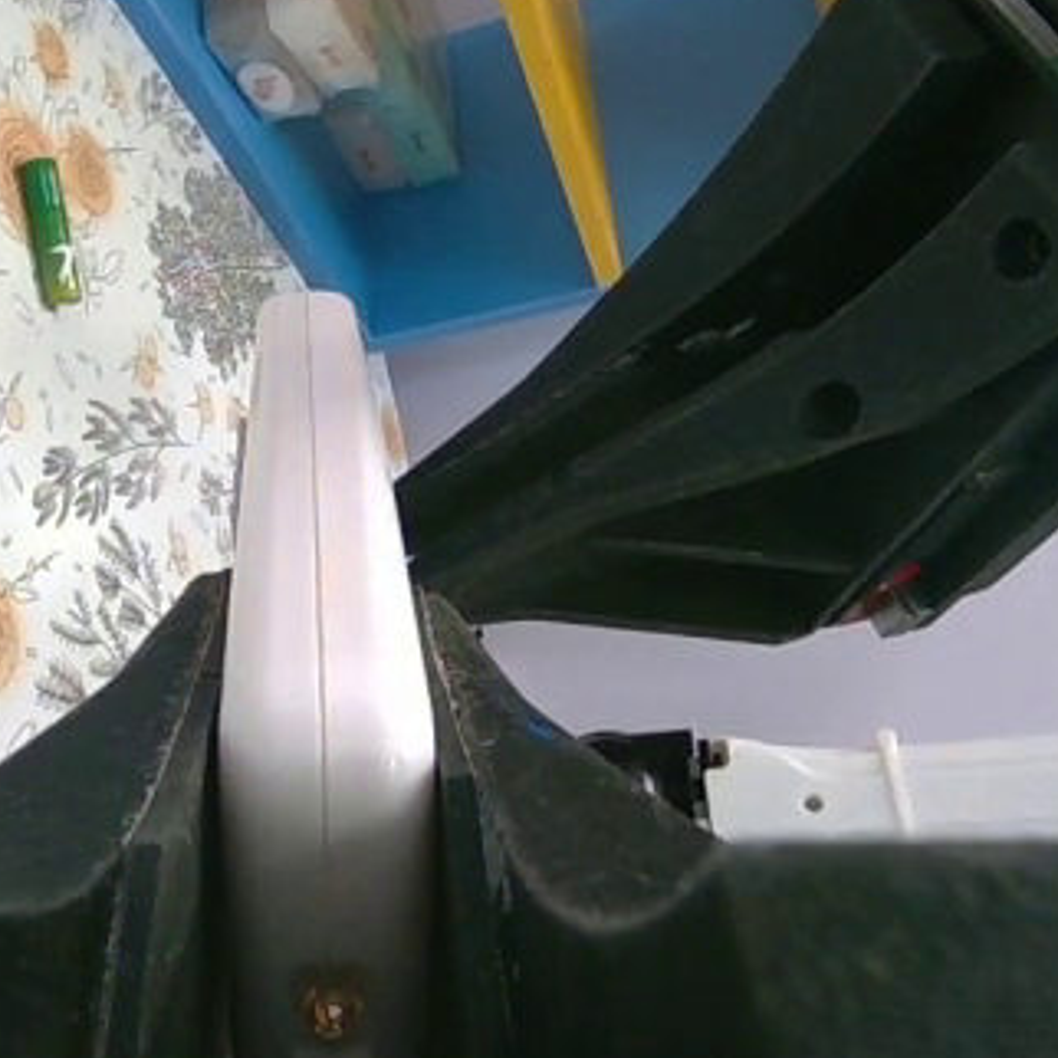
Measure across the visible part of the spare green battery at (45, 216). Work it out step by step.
Real size ≈ 4.3 cm
Endpoints: (34, 158), (63, 303)
Size in the image = √((63 − 34)² + (303 − 158)²) = 148 px
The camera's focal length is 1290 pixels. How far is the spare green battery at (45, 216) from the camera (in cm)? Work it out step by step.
Distance = focal length × real size / size in the image = 1290 × 4.3 / 148 = 37.5 cm
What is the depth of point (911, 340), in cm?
17.2
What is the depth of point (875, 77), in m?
0.18
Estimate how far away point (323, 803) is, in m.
0.09
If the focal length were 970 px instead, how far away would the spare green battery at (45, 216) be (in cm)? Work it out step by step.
Distance = focal length × real size / size in the image = 970 × 4.3 / 148 = 28.2 cm
